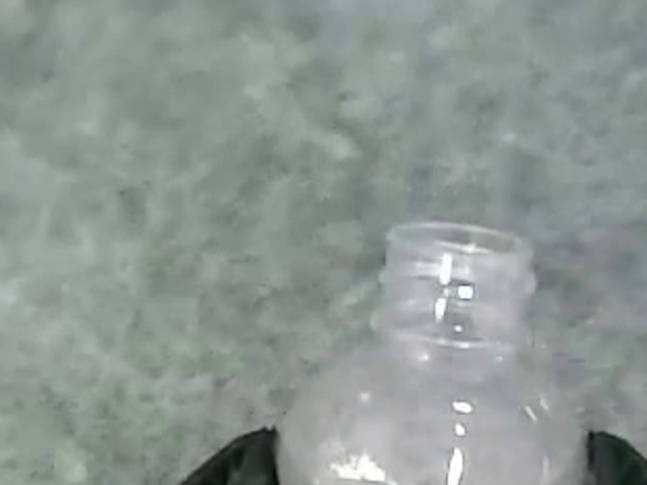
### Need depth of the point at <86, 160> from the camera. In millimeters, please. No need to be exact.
150

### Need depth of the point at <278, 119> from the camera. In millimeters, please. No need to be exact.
149

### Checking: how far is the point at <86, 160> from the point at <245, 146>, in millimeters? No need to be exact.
24

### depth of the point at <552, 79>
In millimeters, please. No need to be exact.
147

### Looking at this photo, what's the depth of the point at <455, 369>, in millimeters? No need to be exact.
137

